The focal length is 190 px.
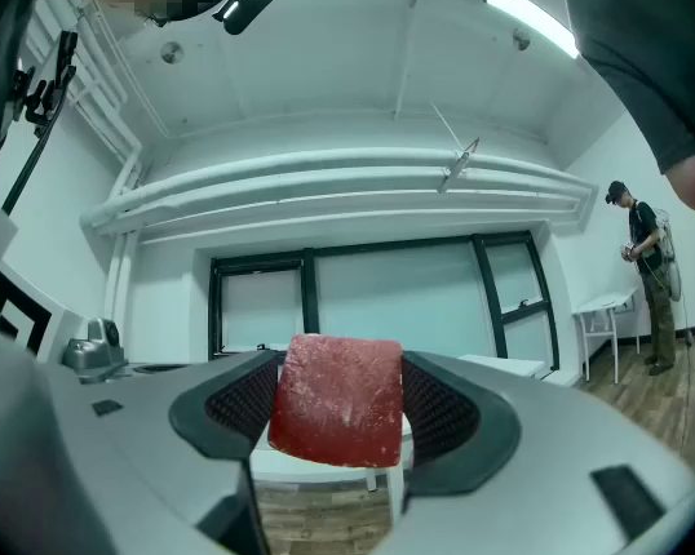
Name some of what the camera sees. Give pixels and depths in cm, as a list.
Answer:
- meat [339, 403]: 9.2 cm

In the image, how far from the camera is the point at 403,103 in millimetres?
1682

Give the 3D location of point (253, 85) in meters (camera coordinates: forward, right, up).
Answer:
(1.262, -0.891, 1.858)

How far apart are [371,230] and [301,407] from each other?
1.49 meters

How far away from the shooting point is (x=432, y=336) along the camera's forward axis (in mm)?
1687

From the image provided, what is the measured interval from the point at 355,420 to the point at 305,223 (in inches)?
59.12

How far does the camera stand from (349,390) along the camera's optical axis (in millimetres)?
95

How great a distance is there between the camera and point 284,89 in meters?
1.37

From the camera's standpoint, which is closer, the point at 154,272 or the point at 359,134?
the point at 154,272

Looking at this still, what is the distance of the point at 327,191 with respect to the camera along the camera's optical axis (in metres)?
1.26

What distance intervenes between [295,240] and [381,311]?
0.95 meters

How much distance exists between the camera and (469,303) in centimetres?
177.8

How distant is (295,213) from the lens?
1.48 metres

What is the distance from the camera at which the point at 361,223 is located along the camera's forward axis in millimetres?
1498

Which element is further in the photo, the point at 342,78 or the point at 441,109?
the point at 441,109

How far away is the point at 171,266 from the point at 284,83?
2.03 meters

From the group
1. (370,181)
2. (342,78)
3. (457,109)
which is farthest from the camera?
(457,109)

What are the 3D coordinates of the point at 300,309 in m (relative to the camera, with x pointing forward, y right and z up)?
(1.653, -0.404, -0.277)
